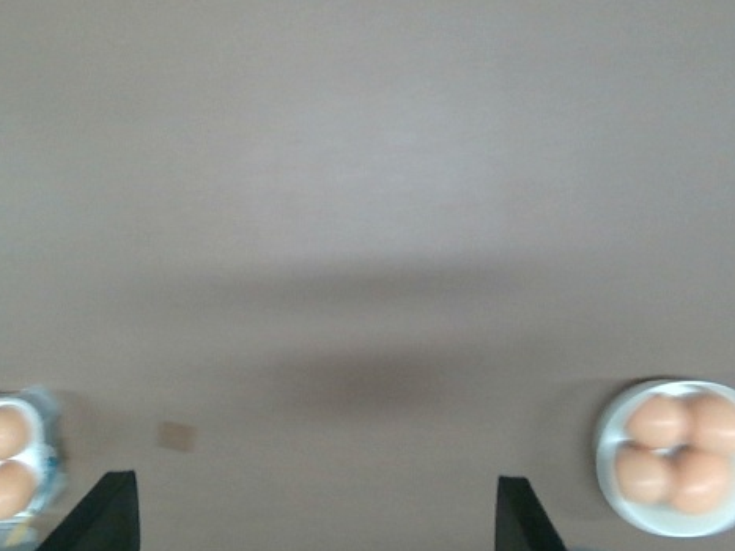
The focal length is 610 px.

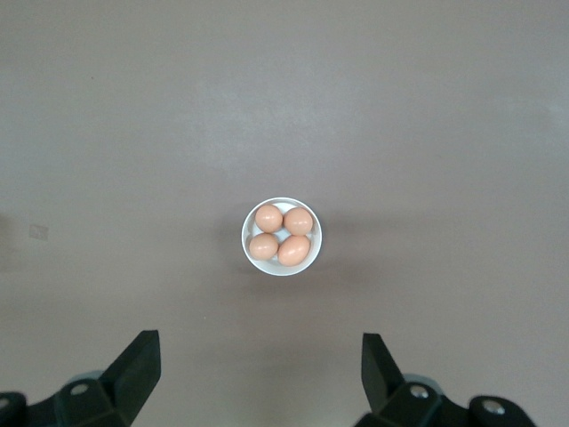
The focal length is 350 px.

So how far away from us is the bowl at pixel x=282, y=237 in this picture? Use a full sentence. The bowl at pixel x=282, y=237 is at a depth of 0.533 meters.
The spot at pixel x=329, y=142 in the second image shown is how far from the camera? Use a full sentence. The estimated depth of the spot at pixel x=329, y=142 in the second image shown from the camera is 0.537 meters.
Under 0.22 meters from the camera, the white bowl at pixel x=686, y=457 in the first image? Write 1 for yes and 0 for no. 0
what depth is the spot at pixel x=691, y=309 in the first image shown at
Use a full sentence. Seen from the camera, the spot at pixel x=691, y=309 in the first image shown lies at a depth of 0.478 meters.
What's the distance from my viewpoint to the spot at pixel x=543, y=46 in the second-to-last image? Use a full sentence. Along the camera's viewing axis, the spot at pixel x=543, y=46 in the second-to-last image is 0.462 meters out.
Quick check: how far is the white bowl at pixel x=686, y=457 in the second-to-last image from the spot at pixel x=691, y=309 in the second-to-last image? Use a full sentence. The distance separating the white bowl at pixel x=686, y=457 in the second-to-last image and the spot at pixel x=691, y=309 in the second-to-last image is roughly 0.113 meters.
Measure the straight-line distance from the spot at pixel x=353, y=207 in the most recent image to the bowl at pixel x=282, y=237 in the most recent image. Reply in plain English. Straight-line distance, the spot at pixel x=353, y=207 in the most recent image to the bowl at pixel x=282, y=237 in the most recent image: 0.124 meters.
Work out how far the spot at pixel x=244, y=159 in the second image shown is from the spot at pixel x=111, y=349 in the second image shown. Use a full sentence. A string stretched from the spot at pixel x=244, y=159 in the second image shown to the spot at pixel x=111, y=349 in the second image shown would measure 0.393 meters.
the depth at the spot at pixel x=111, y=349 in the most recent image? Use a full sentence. The distance between the camera and the spot at pixel x=111, y=349 in the most recent image comes out to 0.581 meters.
